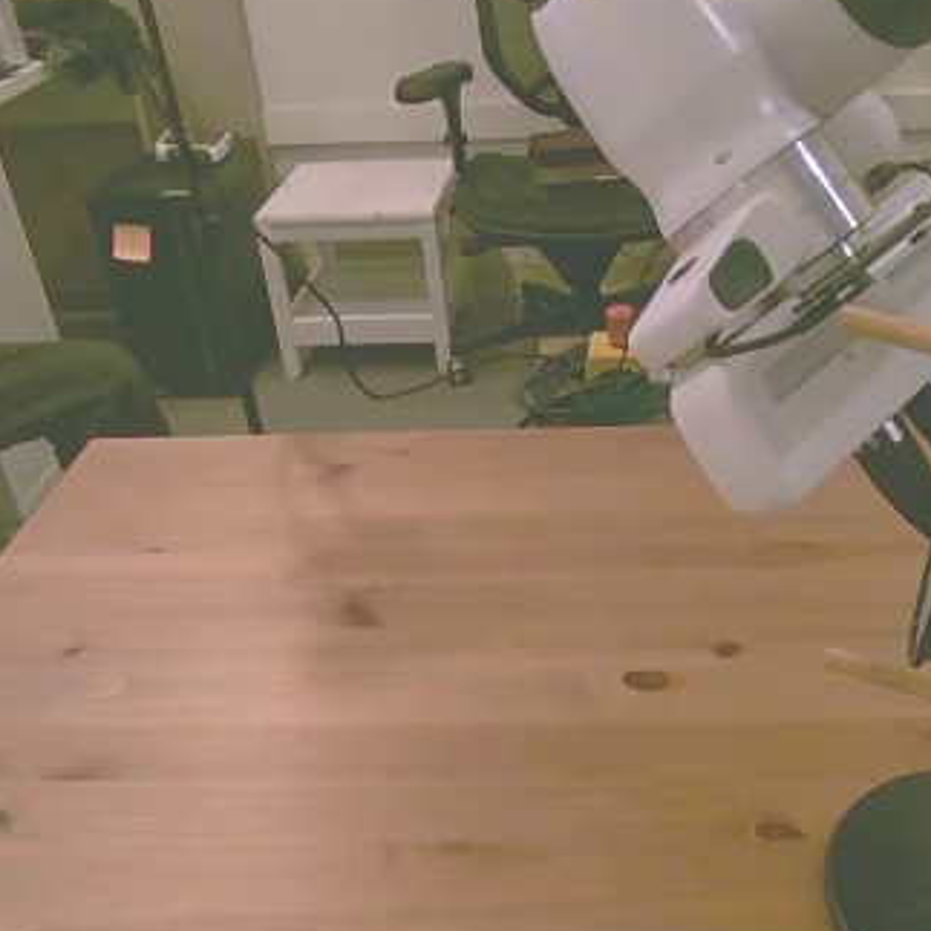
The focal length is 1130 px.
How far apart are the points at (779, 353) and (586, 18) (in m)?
0.167
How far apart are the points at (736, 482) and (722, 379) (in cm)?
4.8
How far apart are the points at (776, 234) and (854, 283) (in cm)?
6.1
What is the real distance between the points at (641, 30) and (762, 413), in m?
0.171
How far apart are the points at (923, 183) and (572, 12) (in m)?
0.192
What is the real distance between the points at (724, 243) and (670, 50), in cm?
8.5
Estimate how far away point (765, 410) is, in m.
0.490
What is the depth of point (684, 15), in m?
0.482
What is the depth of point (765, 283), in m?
0.485
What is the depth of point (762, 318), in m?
0.487
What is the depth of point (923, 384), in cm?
53.9
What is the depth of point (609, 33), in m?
0.486
